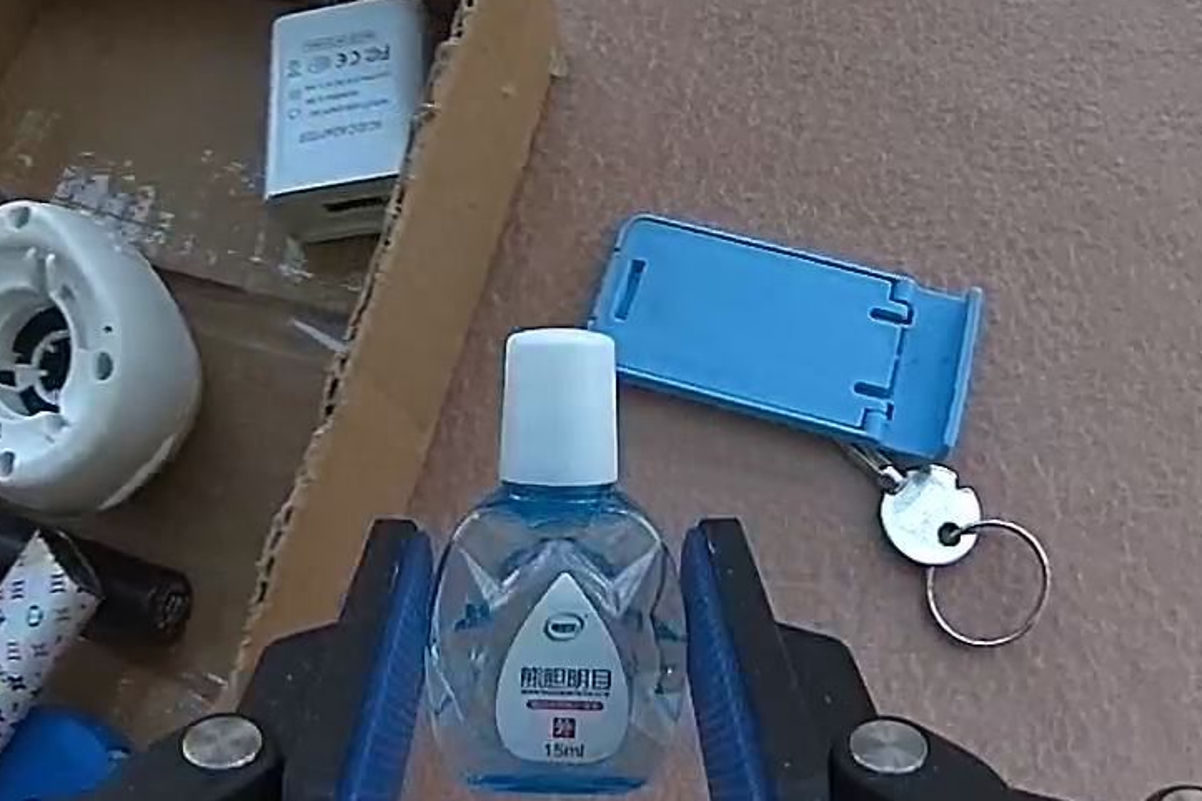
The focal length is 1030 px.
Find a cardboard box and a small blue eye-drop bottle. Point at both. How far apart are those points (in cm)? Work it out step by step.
Cardboard box: at (62, 17), depth ≈ 26.4 cm
Small blue eye-drop bottle: at (561, 626), depth ≈ 10.7 cm
Difference across the image ≈ 18.2 cm
Depth difference = 26.4 − 10.7 = 15.7 cm
Distance = √(difference across the image² + depth difference²) = √(18.2² + 15.7²) = 24.0 cm
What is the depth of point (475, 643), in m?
0.109
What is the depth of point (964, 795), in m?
0.070
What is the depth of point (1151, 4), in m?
0.225
